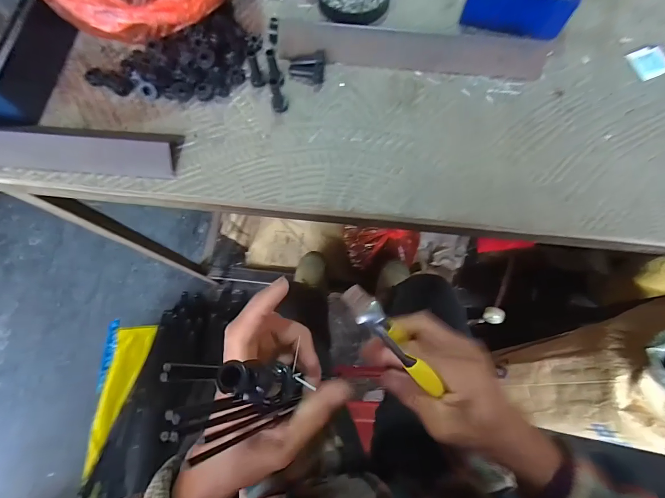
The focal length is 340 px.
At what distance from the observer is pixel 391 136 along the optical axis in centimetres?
34.4

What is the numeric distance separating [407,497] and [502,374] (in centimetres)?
48.8

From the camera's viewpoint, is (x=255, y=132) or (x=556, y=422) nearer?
(x=255, y=132)

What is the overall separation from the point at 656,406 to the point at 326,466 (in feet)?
1.468

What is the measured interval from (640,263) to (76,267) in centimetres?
170.4

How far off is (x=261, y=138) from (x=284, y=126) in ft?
0.088

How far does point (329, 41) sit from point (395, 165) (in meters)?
0.172

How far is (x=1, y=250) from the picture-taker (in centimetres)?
120.2

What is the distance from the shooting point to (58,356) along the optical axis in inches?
44.67

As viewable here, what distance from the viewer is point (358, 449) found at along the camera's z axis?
48.2 cm

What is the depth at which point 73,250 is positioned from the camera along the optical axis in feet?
3.935

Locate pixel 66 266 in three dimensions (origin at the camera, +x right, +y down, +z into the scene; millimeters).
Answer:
(-938, 61, 1184)

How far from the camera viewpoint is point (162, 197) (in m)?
0.336

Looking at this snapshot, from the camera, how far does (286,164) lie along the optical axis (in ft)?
1.108

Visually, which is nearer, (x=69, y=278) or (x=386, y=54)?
(x=386, y=54)

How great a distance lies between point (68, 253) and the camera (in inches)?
47.32

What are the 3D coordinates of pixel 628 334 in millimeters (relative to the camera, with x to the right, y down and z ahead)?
(451, 130, 510)

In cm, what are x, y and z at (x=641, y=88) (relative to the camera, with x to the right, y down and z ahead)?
(33.7, -17.6, 36.6)

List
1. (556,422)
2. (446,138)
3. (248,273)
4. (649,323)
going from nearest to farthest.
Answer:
1. (446,138)
2. (649,323)
3. (556,422)
4. (248,273)

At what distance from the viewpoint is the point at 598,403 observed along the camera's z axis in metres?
0.513

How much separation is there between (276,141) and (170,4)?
0.485ft

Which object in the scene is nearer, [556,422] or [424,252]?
[556,422]

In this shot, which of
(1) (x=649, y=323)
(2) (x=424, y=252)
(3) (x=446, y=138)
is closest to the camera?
(3) (x=446, y=138)
